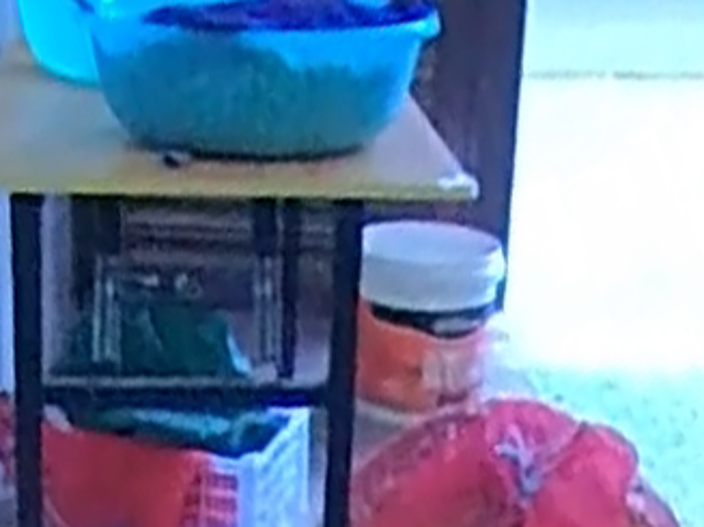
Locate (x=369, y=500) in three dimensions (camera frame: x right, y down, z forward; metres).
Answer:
(0.024, 0.333, 2.258)

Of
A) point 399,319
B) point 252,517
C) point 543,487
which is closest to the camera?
point 543,487

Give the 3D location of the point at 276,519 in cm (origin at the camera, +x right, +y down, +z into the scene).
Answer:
(-11.6, 39.7, 247.6)

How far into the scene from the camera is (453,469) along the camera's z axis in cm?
224.7

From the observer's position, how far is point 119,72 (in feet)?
5.403

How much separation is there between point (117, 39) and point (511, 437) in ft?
2.771

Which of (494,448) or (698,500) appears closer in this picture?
(494,448)

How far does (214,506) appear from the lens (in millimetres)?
2385

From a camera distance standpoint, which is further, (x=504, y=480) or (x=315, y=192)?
(x=504, y=480)

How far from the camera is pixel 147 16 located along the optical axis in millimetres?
1653

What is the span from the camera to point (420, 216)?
2684mm

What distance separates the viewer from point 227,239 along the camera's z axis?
1.844 meters

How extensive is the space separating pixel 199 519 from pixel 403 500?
0.347m

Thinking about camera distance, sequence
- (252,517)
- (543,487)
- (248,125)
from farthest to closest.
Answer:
(252,517), (543,487), (248,125)

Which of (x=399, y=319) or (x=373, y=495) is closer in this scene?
(x=373, y=495)

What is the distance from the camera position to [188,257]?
1914 mm

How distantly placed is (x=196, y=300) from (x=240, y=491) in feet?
1.738

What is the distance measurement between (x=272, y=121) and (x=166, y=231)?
29.0 centimetres

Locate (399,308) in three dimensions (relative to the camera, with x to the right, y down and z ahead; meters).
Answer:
(0.084, 0.080, 2.859)

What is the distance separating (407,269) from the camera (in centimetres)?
274.9

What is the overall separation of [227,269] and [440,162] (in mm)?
422

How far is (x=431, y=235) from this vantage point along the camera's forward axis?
2.706 metres

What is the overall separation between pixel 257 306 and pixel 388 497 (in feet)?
1.403
